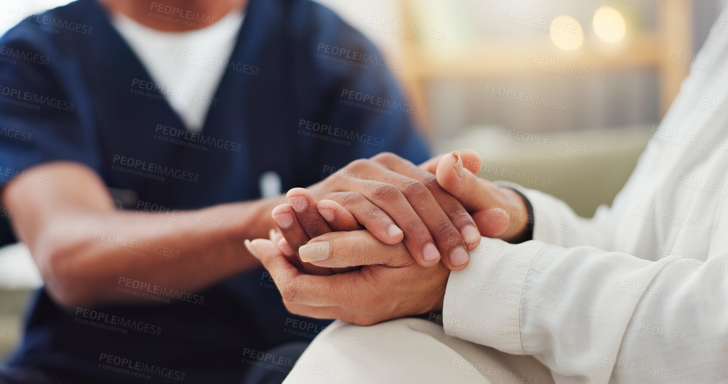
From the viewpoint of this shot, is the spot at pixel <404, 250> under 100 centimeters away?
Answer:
Yep.
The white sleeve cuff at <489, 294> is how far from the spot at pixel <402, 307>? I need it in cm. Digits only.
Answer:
8.7
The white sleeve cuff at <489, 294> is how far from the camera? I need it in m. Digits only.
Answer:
0.498
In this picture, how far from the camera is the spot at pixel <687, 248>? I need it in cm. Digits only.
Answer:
54.5
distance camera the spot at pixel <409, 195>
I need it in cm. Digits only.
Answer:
55.2
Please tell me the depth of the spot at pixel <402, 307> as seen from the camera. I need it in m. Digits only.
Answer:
0.534
